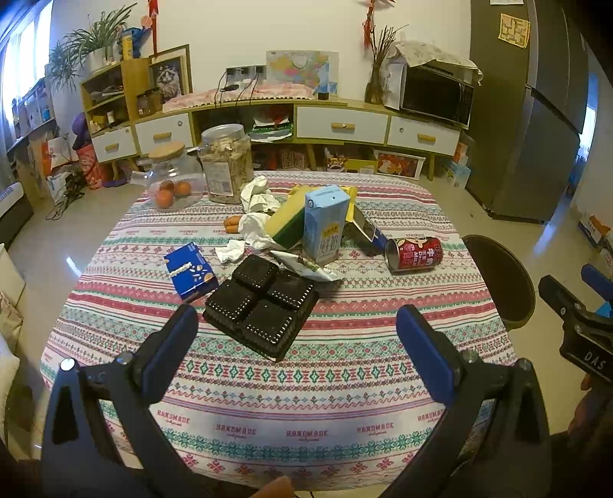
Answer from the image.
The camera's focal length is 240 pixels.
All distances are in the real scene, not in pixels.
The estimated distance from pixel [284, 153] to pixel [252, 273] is 1090 mm.
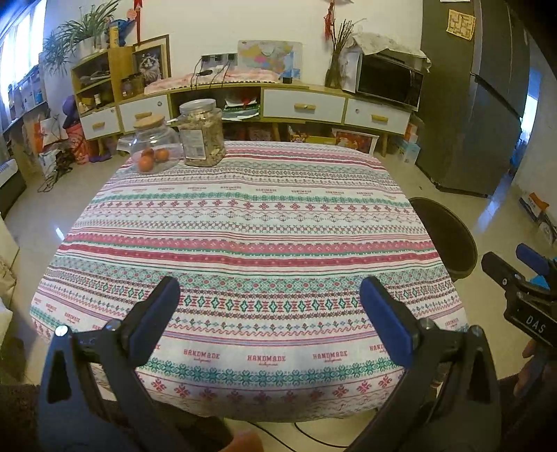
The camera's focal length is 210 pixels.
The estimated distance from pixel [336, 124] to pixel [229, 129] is 633 mm.
